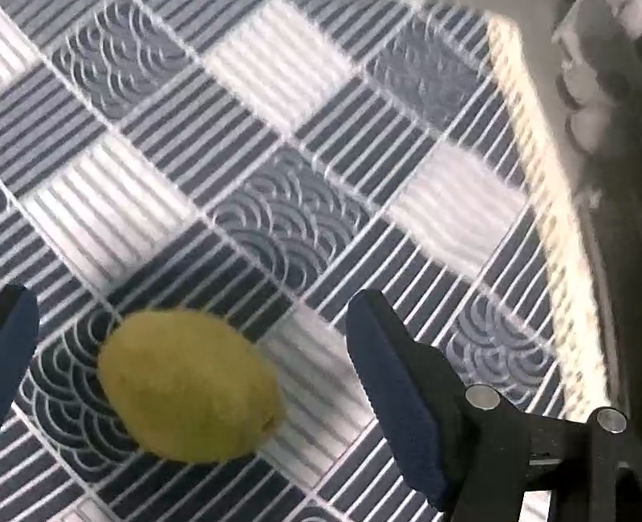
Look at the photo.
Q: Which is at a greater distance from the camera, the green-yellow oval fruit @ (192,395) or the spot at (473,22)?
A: spot at (473,22)
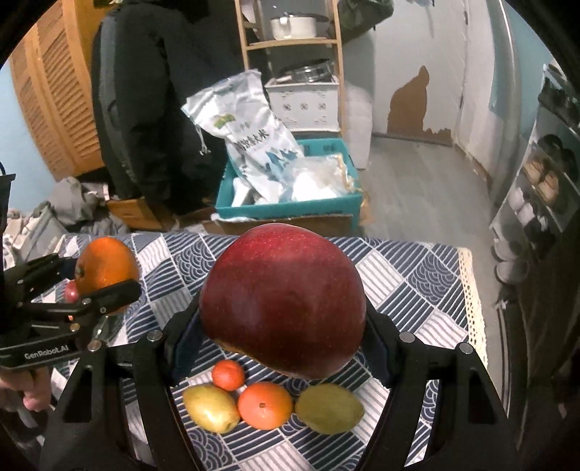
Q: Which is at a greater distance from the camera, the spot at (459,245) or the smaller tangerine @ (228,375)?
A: spot at (459,245)
